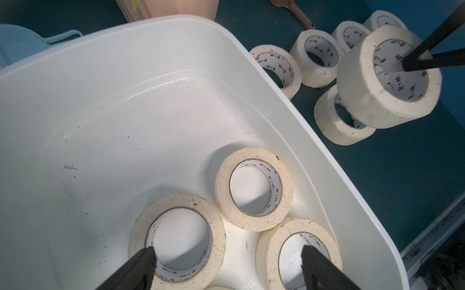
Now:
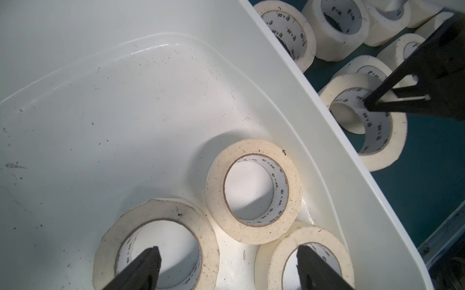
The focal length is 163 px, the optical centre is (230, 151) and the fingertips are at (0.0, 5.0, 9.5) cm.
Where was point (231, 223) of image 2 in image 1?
[235, 213]
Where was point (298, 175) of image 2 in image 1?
[289, 176]
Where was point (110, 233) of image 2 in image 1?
[142, 216]
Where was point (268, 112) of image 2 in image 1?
[263, 127]
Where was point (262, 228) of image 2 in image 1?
[261, 217]
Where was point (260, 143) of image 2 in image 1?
[258, 150]
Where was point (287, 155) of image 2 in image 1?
[280, 160]
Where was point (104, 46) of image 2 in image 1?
[140, 80]
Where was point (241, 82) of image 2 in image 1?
[242, 104]
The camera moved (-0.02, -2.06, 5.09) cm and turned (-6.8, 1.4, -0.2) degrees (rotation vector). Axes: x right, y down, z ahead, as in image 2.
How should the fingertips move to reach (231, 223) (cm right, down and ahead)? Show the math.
Match in image 1: (235, 213)
Lens distortion: small
With the camera's turn undone = (235, 213) rotated by (6.8, -1.4, 0.2) degrees = (231, 192)
Shift in y = 192 − 223 = -31 px
Pixels from centre = 192 − 151 = 41 px
Depth = (focal length × move down − pixels from centre × move ahead) ÷ shift = (163 × (-2.06) − 41 × 5.09) ÷ (-31) = (-335.78 − 208.69) ÷ (-31) = -544.47 ÷ (-31) = 17.6 cm
Right of the camera ≈ 0.1 cm
Down from the camera ≈ 7.3 cm
Offset = (right, down, depth) − fingertips = (0.1, 7.3, 17.6) − (0.0, 5.0, 9.5) = (0.1, 2.3, 8.1) cm
Between the fingers? no
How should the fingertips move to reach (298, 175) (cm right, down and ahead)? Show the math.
Match in image 1: (289, 176)
Lens distortion: small
With the camera's turn undone = (289, 176) rotated by (6.8, -1.4, 0.2) degrees = (284, 157)
Shift in y = 157 − 175 = -18 px
Pixels from centre = 157 − 151 = 6 px
Depth = (focal length × move down − pixels from centre × move ahead) ÷ shift = (163 × (-2.06) − 6 × 5.09) ÷ (-18) = (-335.78 − 30.54) ÷ (-18) = -366.32 ÷ (-18) = 20.4 cm
Right of the camera ≈ 8.5 cm
Down from the camera ≈ 2.8 cm
Offset = (right, down, depth) − fingertips = (8.5, 2.8, 20.4) − (0.0, 5.0, 9.5) = (8.5, -2.2, 10.9) cm
Between the fingers? no
